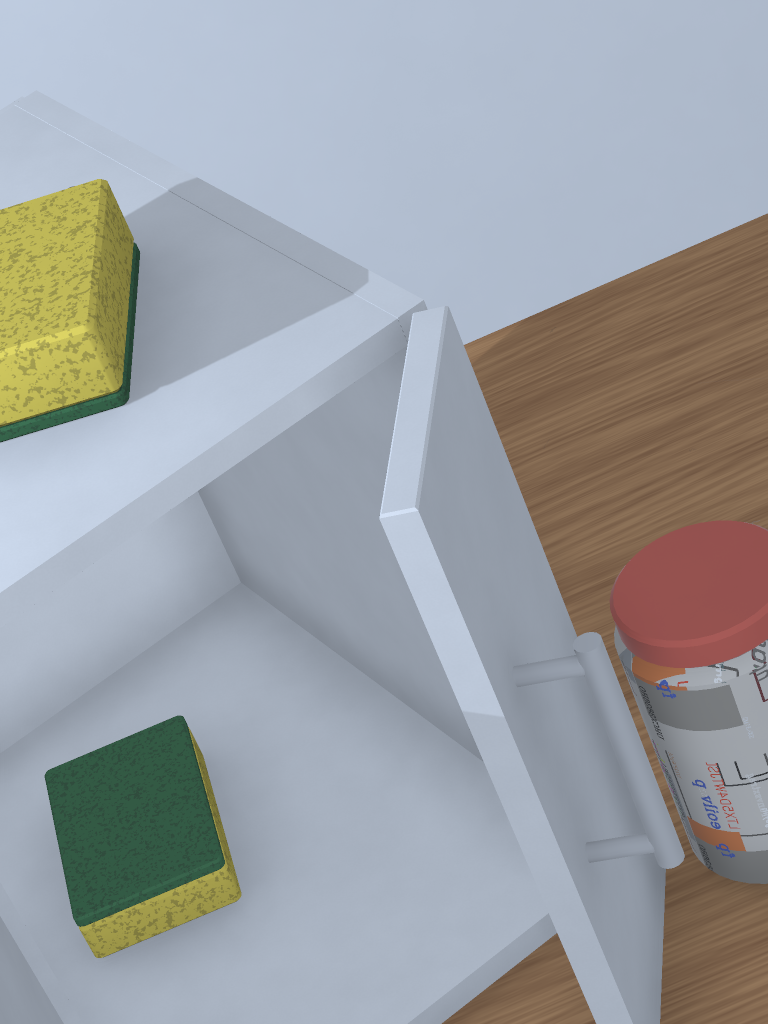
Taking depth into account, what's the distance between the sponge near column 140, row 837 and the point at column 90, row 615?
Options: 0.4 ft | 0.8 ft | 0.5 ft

0.5 ft

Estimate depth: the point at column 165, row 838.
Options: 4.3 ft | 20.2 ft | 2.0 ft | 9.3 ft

4.3 ft

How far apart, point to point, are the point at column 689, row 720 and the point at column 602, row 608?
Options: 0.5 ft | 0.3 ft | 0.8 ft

0.8 ft

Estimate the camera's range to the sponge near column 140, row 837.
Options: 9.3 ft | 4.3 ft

4.3 ft

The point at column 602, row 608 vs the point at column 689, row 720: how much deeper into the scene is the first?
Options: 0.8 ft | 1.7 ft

0.8 ft

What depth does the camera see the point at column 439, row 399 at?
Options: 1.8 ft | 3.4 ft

3.4 ft

